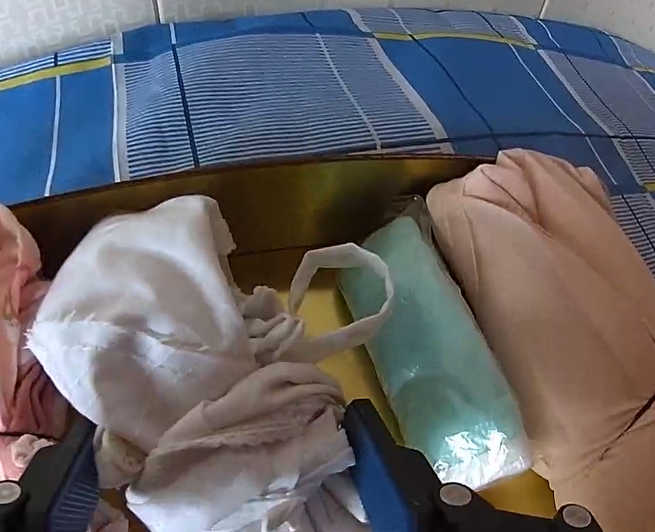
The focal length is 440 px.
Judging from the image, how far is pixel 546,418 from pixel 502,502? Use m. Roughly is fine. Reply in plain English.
The straight-line distance between pixel 546,418 and pixel 502,502 is 0.05 m.

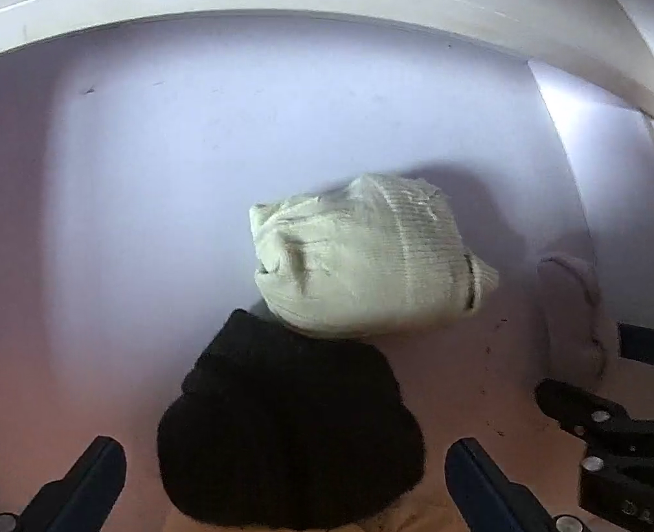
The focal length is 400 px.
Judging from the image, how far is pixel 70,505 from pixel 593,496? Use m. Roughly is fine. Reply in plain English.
The straight-line distance between pixel 70,505 and pixel 593,496 is 0.17 m.

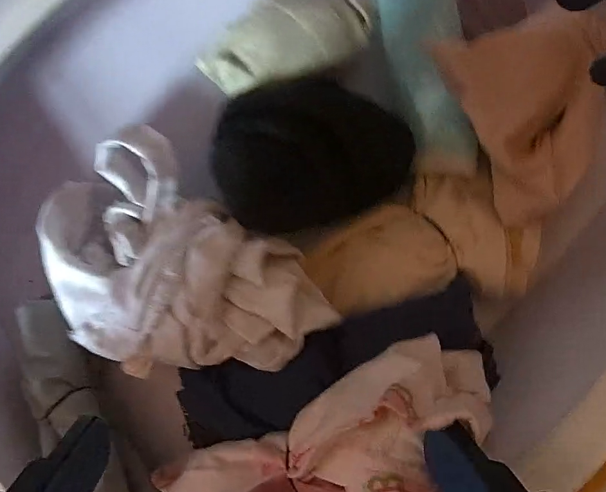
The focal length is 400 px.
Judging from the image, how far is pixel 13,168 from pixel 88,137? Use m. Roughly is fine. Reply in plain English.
The straight-line distance between pixel 13,168 and pixel 88,137 is 0.07 m.

